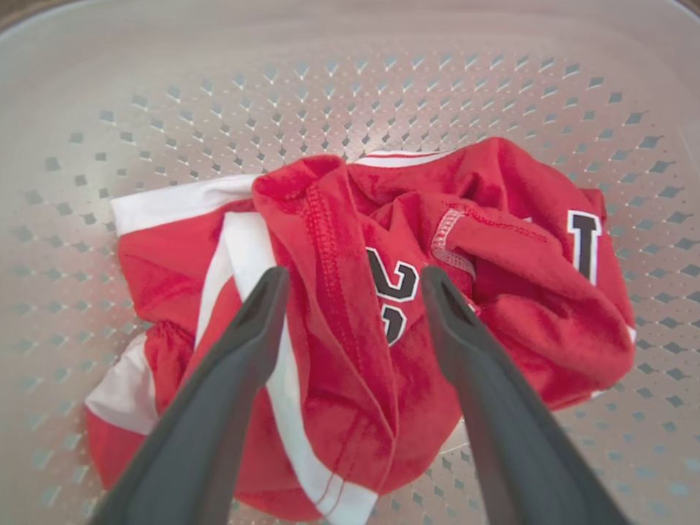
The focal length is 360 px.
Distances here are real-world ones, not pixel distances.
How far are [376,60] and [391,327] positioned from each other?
0.355 ft

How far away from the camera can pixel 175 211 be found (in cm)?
16.6

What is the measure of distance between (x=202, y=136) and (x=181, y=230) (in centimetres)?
4.2

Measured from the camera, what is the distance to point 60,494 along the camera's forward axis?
0.12 meters

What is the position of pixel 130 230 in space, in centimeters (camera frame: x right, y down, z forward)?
(-10.3, -1.5, 17.0)

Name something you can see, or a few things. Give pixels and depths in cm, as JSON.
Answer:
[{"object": "red jerseys", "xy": [521, 291], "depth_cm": 15.0}]

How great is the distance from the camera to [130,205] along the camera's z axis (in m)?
0.17

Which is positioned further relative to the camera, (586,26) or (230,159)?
(230,159)

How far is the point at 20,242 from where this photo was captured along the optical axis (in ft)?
0.40

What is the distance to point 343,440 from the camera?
0.12m

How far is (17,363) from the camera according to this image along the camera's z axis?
0.12m

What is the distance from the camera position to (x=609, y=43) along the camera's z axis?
0.13m

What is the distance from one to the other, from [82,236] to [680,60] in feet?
0.83

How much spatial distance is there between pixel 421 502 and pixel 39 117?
233mm

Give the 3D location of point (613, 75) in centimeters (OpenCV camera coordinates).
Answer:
(11.5, -8.2, 14.2)

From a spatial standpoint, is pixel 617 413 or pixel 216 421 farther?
pixel 617 413

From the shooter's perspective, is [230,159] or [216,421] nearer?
[216,421]

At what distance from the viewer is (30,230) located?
126 millimetres
